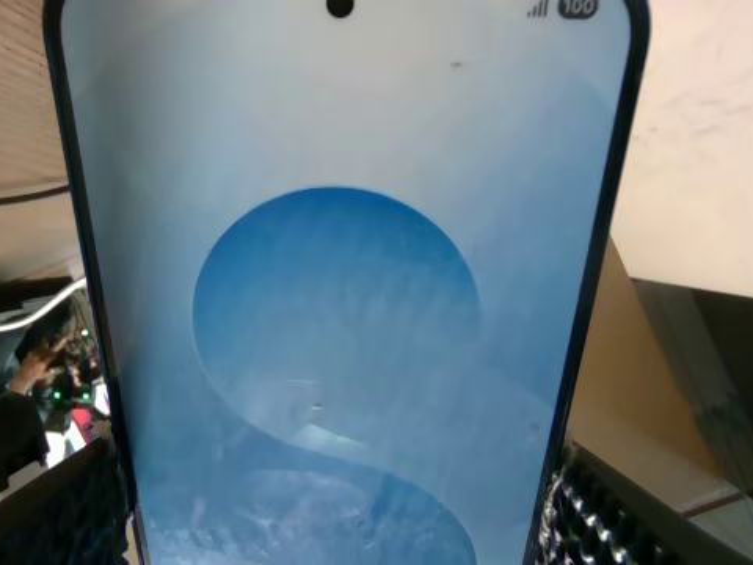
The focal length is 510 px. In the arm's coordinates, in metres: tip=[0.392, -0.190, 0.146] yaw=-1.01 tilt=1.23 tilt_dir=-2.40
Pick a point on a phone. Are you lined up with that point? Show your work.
Phone: at (345, 157)
Where the gripper would land, going straight down: (335, 463)
Offset right in the image ≈ 0.025 m
Offset up in the image ≈ 0.021 m
Image right, in the arm's axes = (cos(yaw), sin(yaw)) = (cos(-1.01), sin(-1.01)) = (0.532, -0.847)
Image up, in the arm's axes = (-sin(yaw), cos(yaw)) = (0.847, 0.532)
Move = offset right × image right + offset up × image up = 0.025 × (0.532, -0.847) + 0.021 × (0.847, 0.532) = (0.031, -0.010) m
Goal = tip + move = (0.392, -0.190) + (0.031, -0.010) = (0.423, -0.200) m
Length of the move = √(0.031² + (-0.010)²) = 0.033 m
Lined up (within 0.02 m)? 0.033 ≥ 0.02, so no
